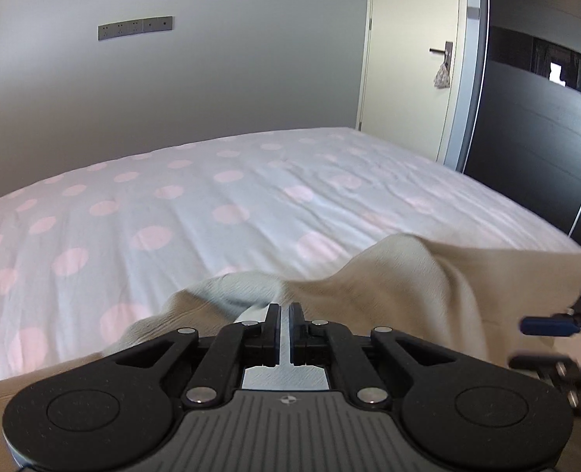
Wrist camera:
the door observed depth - 1.76 m.
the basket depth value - Basket not visible.
